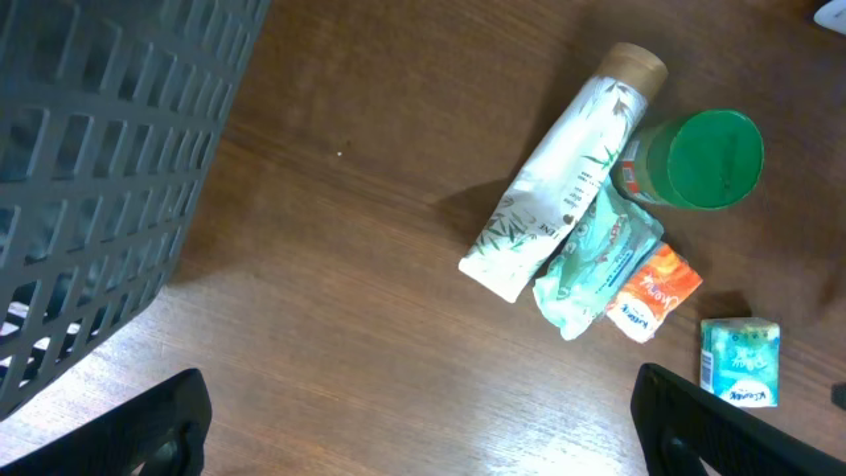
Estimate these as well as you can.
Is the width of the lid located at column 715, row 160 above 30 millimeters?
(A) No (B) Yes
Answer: (B) Yes
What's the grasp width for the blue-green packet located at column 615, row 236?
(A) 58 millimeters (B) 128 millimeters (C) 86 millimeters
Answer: (A) 58 millimeters
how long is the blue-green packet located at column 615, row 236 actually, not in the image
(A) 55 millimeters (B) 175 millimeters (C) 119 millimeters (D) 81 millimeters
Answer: (C) 119 millimeters
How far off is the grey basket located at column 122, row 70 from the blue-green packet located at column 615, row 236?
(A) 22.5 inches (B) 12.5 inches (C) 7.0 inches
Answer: (B) 12.5 inches
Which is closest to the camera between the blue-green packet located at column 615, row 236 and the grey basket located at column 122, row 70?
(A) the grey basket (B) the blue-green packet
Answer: (A) the grey basket
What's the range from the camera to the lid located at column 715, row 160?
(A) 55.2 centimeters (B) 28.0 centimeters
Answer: (B) 28.0 centimeters
